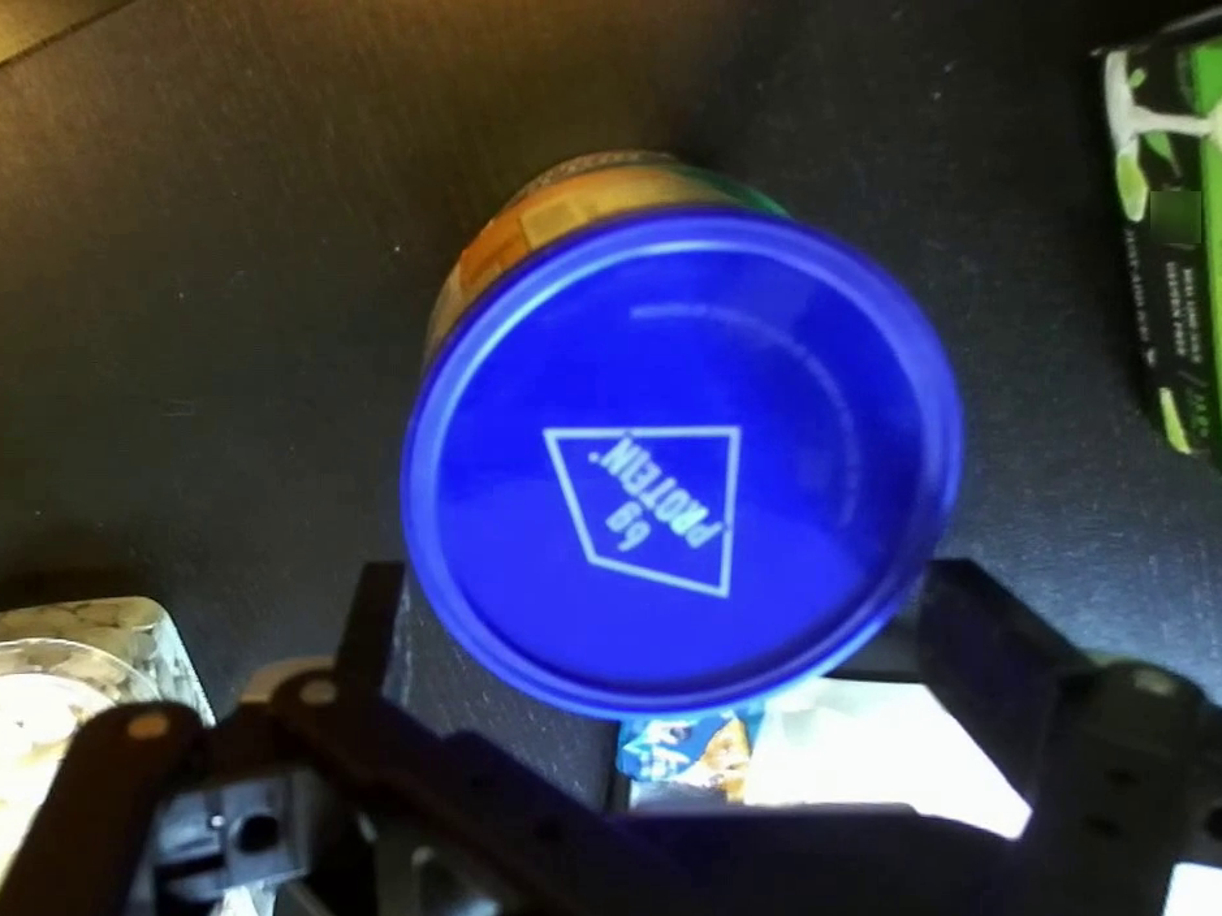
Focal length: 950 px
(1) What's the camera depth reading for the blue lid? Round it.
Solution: Approximately 15 centimeters.
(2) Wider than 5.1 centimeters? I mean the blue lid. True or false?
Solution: True.
